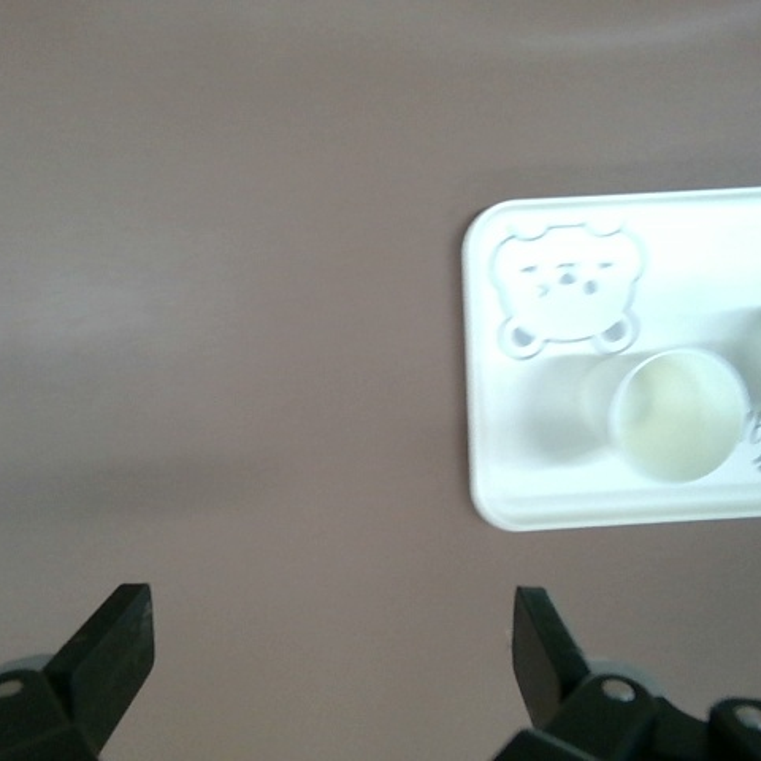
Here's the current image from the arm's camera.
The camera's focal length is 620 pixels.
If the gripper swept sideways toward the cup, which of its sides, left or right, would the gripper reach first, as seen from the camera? left
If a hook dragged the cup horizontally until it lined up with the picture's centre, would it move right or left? left
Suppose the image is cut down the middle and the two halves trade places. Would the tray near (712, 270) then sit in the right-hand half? no
